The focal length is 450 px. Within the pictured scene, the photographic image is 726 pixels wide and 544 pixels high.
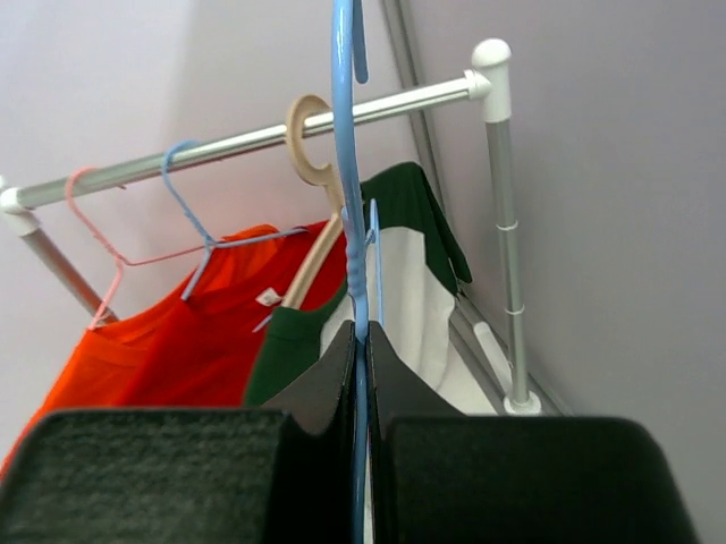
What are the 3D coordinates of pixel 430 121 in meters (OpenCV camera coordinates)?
(0.104, -0.255, 0.738)

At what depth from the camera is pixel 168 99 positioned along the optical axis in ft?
2.03

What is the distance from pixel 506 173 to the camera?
16.21 inches

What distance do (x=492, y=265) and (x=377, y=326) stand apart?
0.67 meters

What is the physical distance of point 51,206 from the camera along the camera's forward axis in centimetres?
64.4

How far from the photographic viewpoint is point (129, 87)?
1.958ft

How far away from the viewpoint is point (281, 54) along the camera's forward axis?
635 millimetres

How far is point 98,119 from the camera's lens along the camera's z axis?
605 millimetres

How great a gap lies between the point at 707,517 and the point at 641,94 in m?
0.43

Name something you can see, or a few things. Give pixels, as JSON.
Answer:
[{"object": "blue hanger", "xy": [346, 170]}]

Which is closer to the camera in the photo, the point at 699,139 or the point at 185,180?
the point at 699,139

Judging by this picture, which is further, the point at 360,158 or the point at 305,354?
the point at 360,158

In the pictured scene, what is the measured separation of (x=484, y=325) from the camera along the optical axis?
830mm

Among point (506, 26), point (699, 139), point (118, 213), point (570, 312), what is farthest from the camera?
point (118, 213)

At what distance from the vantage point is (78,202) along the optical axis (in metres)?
0.65

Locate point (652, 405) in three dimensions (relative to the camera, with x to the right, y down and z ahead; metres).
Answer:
(0.299, 0.137, 0.461)

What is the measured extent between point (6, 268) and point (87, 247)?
0.388ft

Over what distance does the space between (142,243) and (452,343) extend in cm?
57.1
